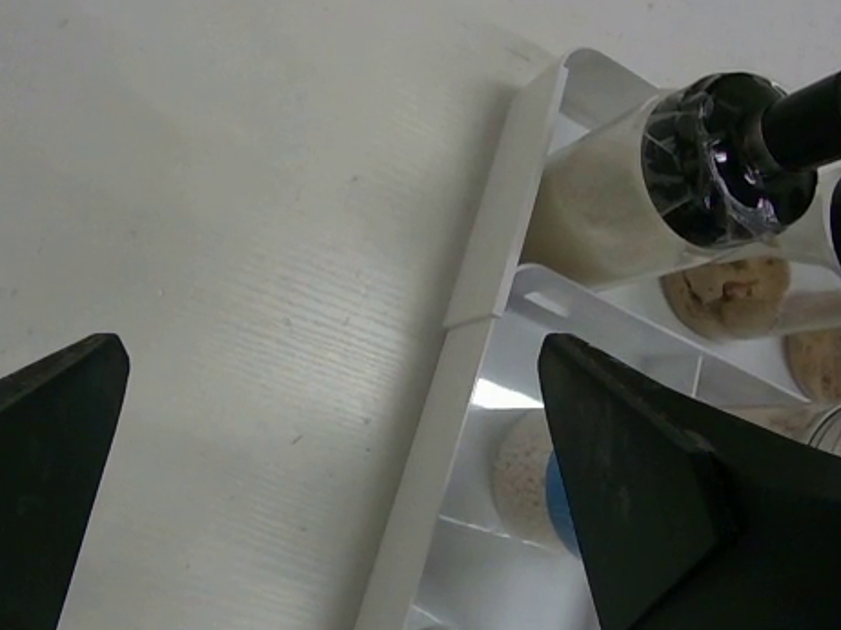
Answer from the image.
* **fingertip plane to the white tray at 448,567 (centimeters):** 0.6
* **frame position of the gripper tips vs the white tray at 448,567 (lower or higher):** higher
